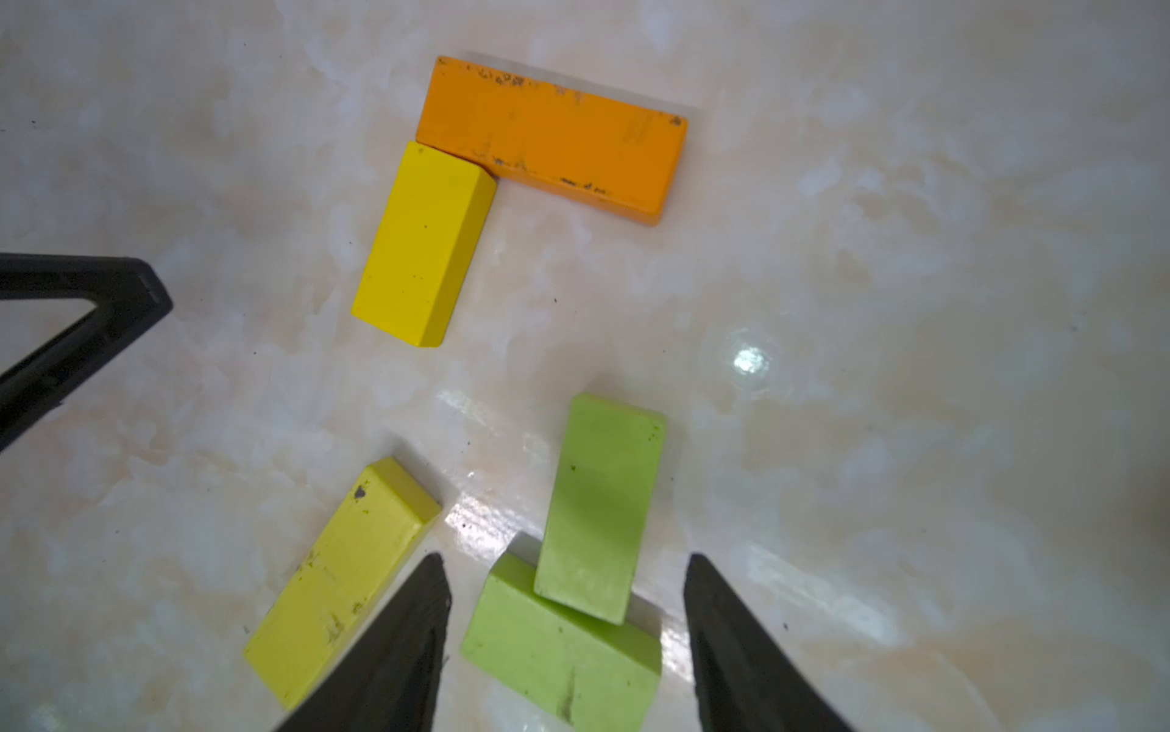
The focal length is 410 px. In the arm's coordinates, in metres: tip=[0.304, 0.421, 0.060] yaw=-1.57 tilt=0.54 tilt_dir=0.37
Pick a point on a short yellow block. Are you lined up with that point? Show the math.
Short yellow block: pixel (387, 512)
Spot straight below the gripper: (597, 535)
Error right in the image: about -0.074 m
Error up in the image: about 0.002 m
Image right, in the arm's axes = (cos(yaw), sin(yaw)) = (cos(-1.57), sin(-1.57)) = (0.001, -1.000)
Image up, in the arm's axes = (-sin(yaw), cos(yaw)) = (1.000, 0.001)
Move = error right * image right + error up * image up = -0.074 * (0.001, -1.000) + 0.002 * (1.000, 0.001) = (0.002, 0.074) m
Target = tip + move = (0.304, 0.421) + (0.002, 0.074) = (0.306, 0.495) m
Length of the move = sqrt(0.002^2 + 0.074^2) = 0.074 m
Lined up (within 0.02 m)? 0.074 >= 0.02, so no
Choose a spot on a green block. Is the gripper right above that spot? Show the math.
Green block: pixel (582, 667)
Spot straight below the gripper: (597, 535)
Error right in the image: about -0.005 m
Error up in the image: about -0.038 m
Image right, in the arm's axes = (cos(yaw), sin(yaw)) = (cos(-1.57), sin(-1.57)) = (0.001, -1.000)
Image up, in the arm's axes = (-sin(yaw), cos(yaw)) = (1.000, 0.001)
Move = error right * image right + error up * image up = -0.005 * (0.001, -1.000) + (-0.038) * (1.000, 0.001) = (-0.038, 0.005) m
Target = tip + move = (0.304, 0.421) + (-0.038, 0.005) = (0.266, 0.426) m
Length of the move = sqrt((-0.038)^2 + 0.005^2) = 0.038 m
Lined up (within 0.02 m)? 0.038 >= 0.02, so no
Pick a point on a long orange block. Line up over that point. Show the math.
Long orange block: pixel (582, 146)
Spot straight below the gripper: (597, 535)
Error right in the image: about -0.005 m
Error up in the image: about 0.113 m
Image right, in the arm's axes = (cos(yaw), sin(yaw)) = (cos(-1.57), sin(-1.57)) = (0.001, -1.000)
Image up, in the arm's axes = (-sin(yaw), cos(yaw)) = (1.000, 0.001)
Move = error right * image right + error up * image up = -0.005 * (0.001, -1.000) + 0.113 * (1.000, 0.001) = (0.113, 0.005) m
Target = tip + move = (0.304, 0.421) + (0.113, 0.005) = (0.417, 0.426) m
Length of the move = sqrt(0.113^2 + 0.005^2) = 0.113 m
Lined up before moving (within 0.02 m)? 0.113 >= 0.02, so no
